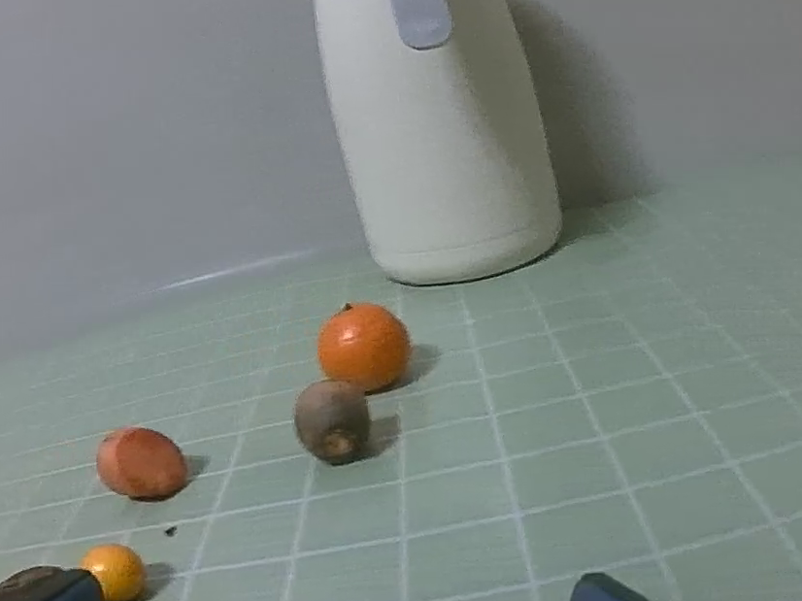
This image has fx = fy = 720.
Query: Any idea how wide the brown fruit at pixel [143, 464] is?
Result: Around 37 mm, I'd say.
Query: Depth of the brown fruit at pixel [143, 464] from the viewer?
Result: The depth is 288 mm.
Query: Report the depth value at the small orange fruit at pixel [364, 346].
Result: I'd estimate 314 mm.
